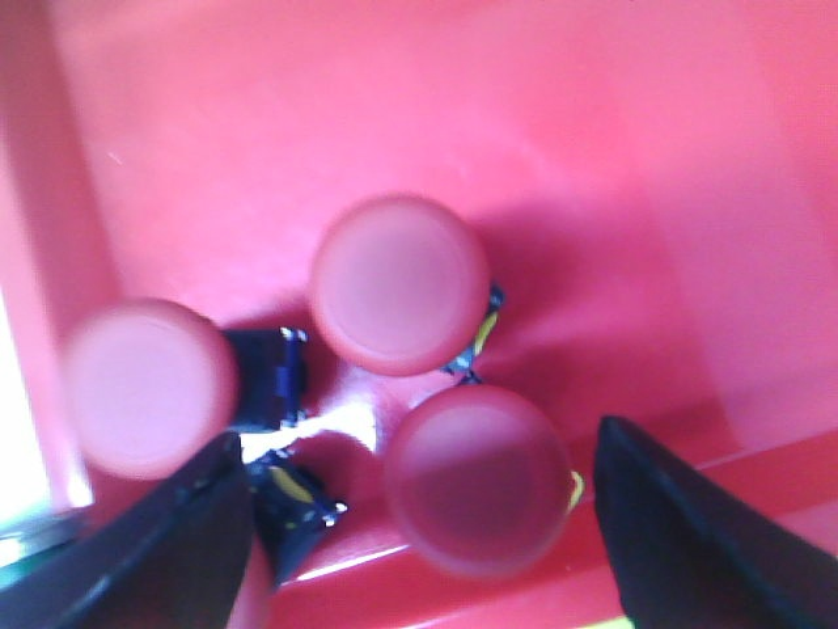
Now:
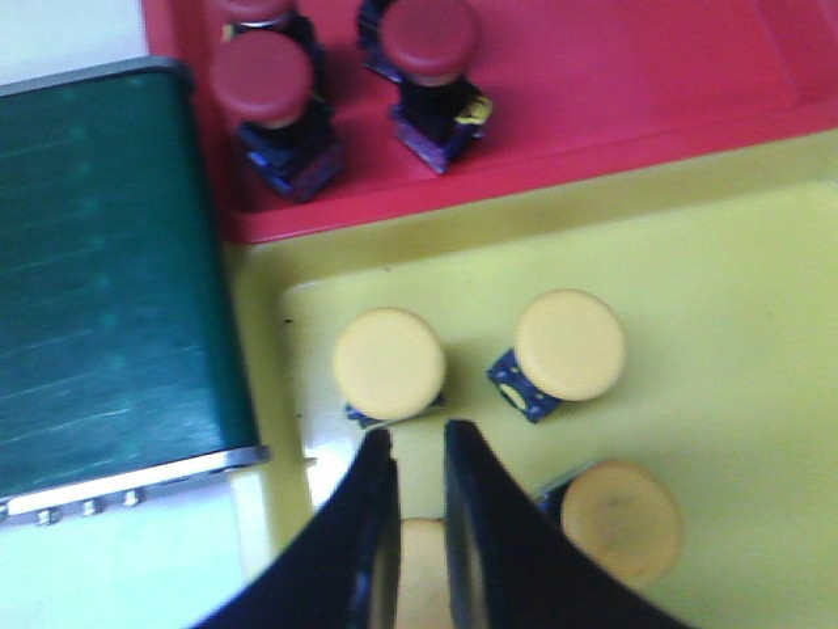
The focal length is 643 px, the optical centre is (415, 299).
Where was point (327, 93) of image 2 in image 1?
[302, 379]
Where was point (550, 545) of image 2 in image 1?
on the gripper
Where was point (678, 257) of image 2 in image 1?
out of view
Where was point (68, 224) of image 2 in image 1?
out of view
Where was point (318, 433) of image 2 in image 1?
out of view
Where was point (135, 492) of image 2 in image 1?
out of view
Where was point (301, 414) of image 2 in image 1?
out of view
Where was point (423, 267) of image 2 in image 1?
out of view
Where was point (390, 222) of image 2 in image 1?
out of view
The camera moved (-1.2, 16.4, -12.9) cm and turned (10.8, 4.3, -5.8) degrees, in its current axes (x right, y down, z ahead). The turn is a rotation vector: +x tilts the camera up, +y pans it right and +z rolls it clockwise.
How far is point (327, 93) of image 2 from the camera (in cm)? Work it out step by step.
Match in image 1: (302, 379)
Lens distortion: small
With the camera's turn undone = (302, 379) rotated by (-10.8, -4.3, 5.8) degrees = (231, 494)
Disparity in y = 494 - 93 = 401 px
Pixels from centre = 494 - 299 = 195 px
Depth = (focal length · move down - pixels from centre · move ahead) / disparity = (643 · 16.4 - 195 · (-12.9)) / 401 = (10545.2 - (-2515.5)) / 401 = 13060.7 / 401 = 32.6 cm
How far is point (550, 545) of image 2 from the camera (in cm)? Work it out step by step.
Match in image 1: it moves with the camera, so can't triangulate
Depth by eye ≈ 7.5 cm
